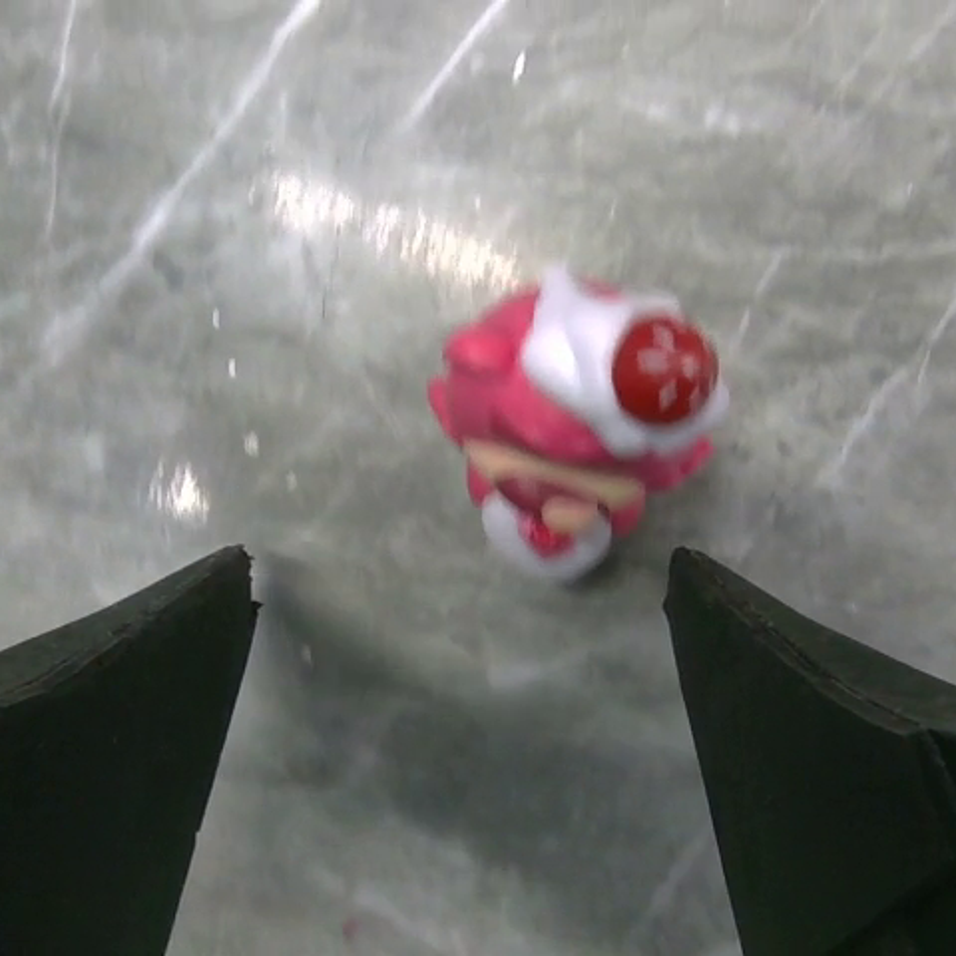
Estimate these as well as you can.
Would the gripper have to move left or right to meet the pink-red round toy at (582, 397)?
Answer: Right, as far as I can tell.
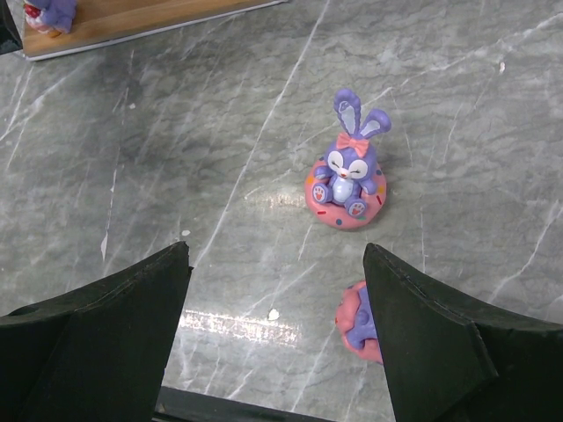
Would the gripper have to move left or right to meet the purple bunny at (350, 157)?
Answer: Right, as far as I can tell.
